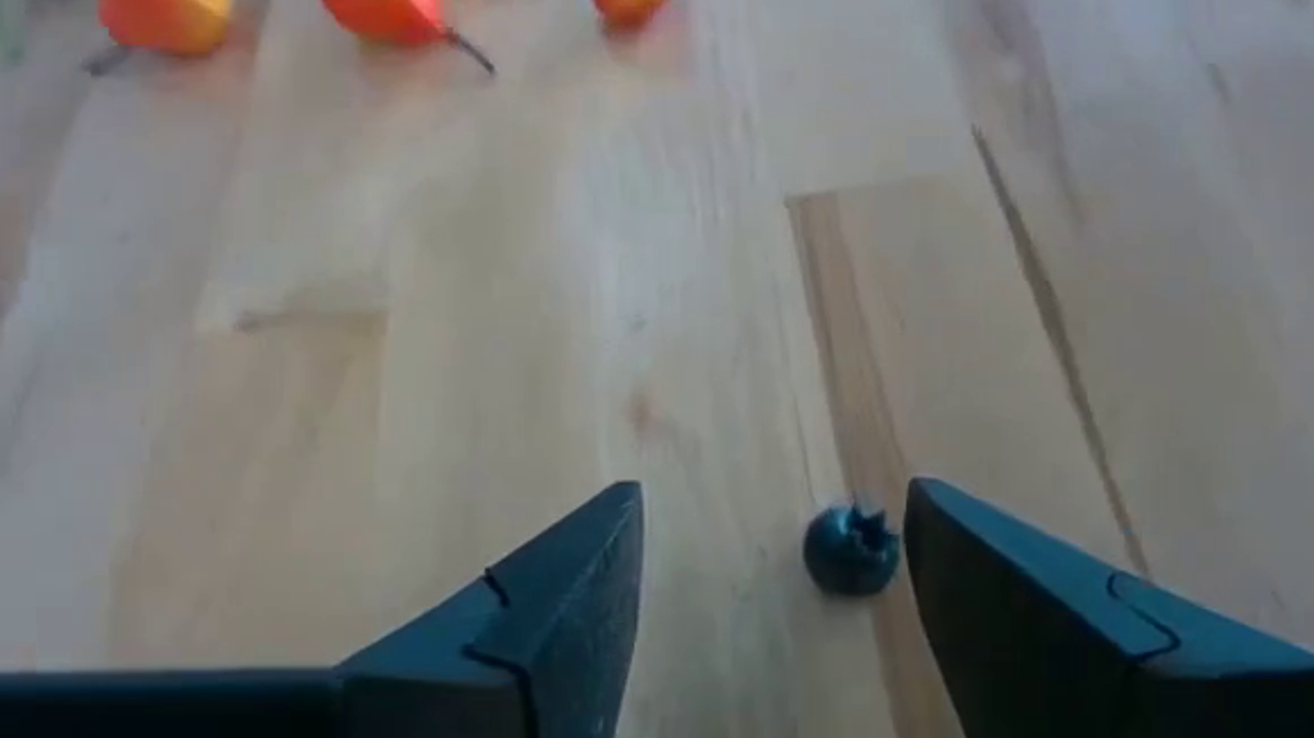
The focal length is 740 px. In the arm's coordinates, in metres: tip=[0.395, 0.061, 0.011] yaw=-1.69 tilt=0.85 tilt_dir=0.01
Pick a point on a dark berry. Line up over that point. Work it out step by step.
Dark berry: at (850, 553)
Spot straight below the gripper: (796, 553)
Offset right in the image ≈ 0.009 m
Offset up in the image ≈ -0.001 m
Image right, in the arm's axes = (cos(yaw), sin(yaw)) = (cos(-1.69), sin(-1.69)) = (-0.119, -0.993)
Image up, in the arm's axes = (-sin(yaw), cos(yaw)) = (0.993, -0.119)
Move = offset right × image right + offset up × image up = 0.009 × (-0.119, -0.993) + (-0.001) × (0.993, -0.119) = (-0.002, -0.009) m
Goal = tip + move = (0.395, 0.061) + (-0.002, -0.009) = (0.393, 0.052) m
Distance to move = √((-0.002)² + (-0.009)²) = 0.009 m
Lined up before the move (within 0.02 m)? 0.009 < 0.02, so yes
